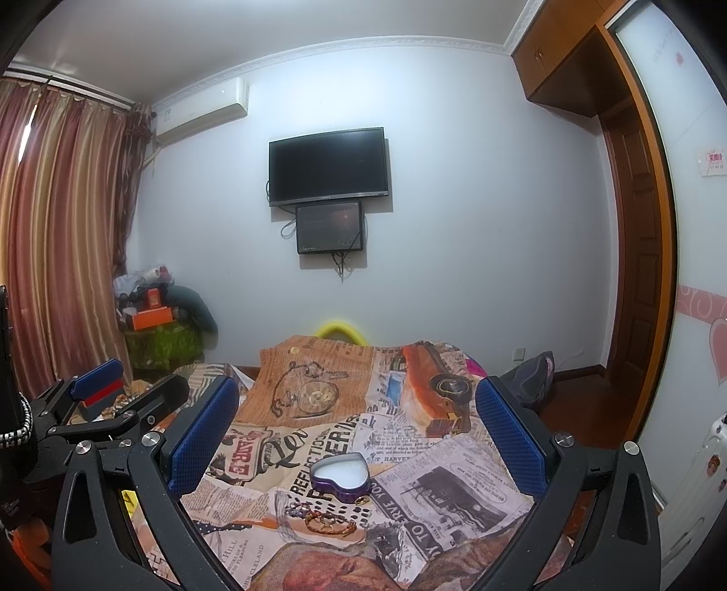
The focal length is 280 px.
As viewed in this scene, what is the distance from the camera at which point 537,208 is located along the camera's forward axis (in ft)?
4.74

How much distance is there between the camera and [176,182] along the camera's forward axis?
5.616 ft

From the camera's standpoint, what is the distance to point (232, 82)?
1.40 meters

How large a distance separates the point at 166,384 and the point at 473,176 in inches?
69.79

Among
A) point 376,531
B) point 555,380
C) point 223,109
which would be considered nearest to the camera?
point 376,531

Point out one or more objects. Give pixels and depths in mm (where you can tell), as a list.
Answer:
- tin (340,475): 395 mm
- bracelets (325,518)

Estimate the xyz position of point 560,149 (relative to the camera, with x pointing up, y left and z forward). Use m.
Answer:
(1.044, -1.424, 1.333)

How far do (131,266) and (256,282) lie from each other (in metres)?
1.23

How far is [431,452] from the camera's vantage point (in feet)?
1.52

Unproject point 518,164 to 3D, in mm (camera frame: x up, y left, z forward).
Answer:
(868, -1048, 1412)

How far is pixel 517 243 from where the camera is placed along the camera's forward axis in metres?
1.51

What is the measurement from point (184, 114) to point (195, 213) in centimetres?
83.9

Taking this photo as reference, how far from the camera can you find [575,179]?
4.441 feet

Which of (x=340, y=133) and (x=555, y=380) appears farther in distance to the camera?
(x=555, y=380)

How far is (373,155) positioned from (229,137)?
41.82 inches

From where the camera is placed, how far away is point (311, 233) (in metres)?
1.59

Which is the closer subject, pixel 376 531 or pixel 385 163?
pixel 376 531

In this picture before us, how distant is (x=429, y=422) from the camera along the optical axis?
70.5 centimetres
